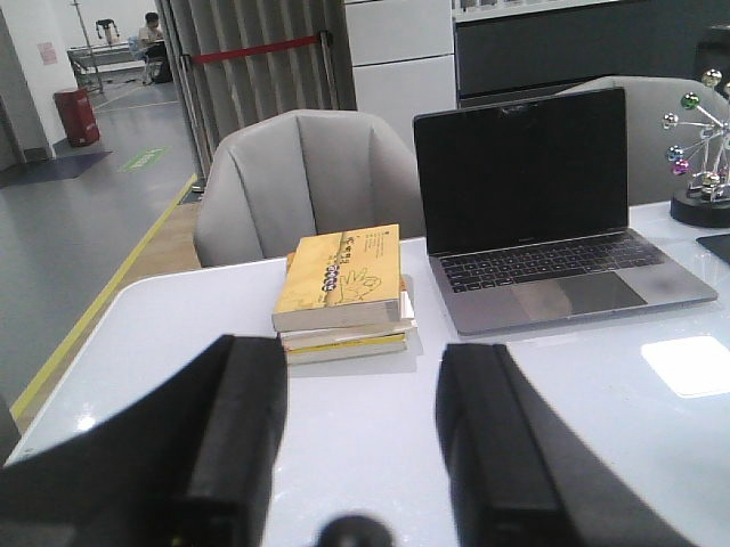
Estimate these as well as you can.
Camera distance of the spot at pixel (378, 169)? A rough figure will do. Answer: Around 1135 millimetres.
I'd like the distance from the camera to the spot at pixel (386, 185). A rough figure will do. Answer: Around 1129 millimetres.
Range to the spot at pixel (662, 423)? A rough figure will do. Answer: Around 492 millimetres.
Estimate depth: the spot at pixel (522, 475). A rough figure will do. Answer: Around 76 millimetres.
